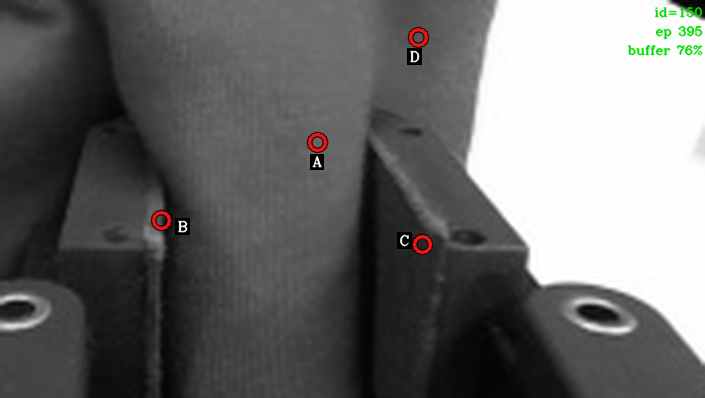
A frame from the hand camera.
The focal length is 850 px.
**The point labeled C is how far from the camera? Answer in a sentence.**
The range from the camera to the point labeled C is 8.0 cm.

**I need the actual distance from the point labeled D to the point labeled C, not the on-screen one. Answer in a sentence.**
Measured in 3D, the distance from the point labeled D to the point labeled C is 2.8 cm.

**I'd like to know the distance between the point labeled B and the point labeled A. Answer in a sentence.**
The point labeled A lies at a distance from the point labeled B of about 1.7 cm.

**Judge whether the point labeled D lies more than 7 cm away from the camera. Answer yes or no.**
yes

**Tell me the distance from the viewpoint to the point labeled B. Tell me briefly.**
The depth of the point labeled B is 8.3 cm.

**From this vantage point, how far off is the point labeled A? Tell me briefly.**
The point labeled A sits 8.4 cm from the camera.

